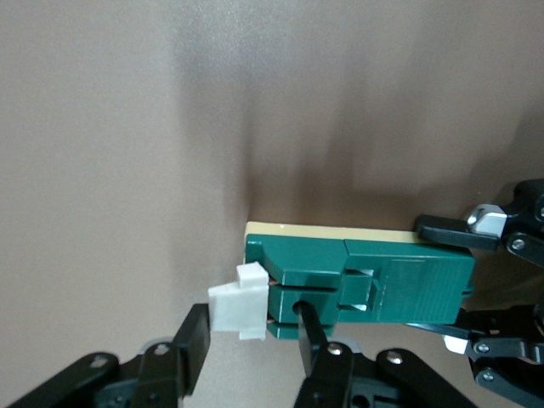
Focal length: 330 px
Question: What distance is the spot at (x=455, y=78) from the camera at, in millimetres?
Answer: 166 mm.

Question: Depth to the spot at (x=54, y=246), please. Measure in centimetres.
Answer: Around 19.5 cm.

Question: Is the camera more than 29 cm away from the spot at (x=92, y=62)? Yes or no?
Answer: no

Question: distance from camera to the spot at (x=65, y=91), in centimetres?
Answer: That's 16.6 cm.

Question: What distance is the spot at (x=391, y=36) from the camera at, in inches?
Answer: It's 6.3 in away.

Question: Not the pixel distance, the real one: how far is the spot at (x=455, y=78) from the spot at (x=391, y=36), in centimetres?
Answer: It comes to 4.0 cm.

